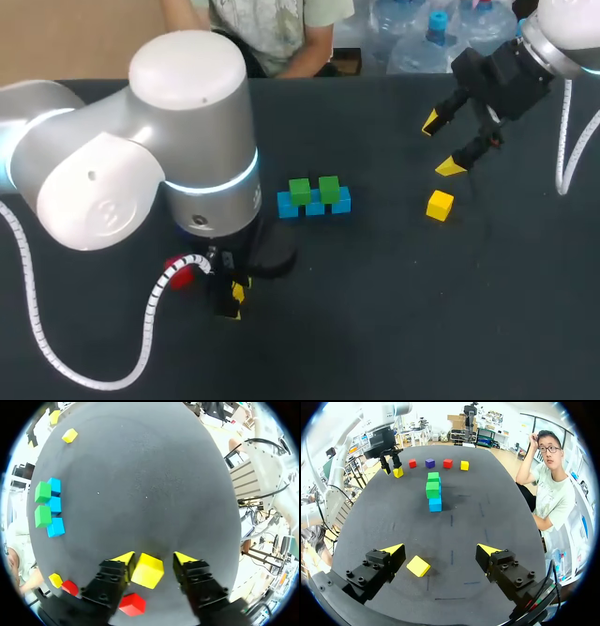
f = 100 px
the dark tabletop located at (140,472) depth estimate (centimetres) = 12
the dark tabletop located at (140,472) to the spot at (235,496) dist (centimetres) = 16
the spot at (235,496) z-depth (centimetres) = 12
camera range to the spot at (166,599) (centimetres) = 12
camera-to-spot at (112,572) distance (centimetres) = 7
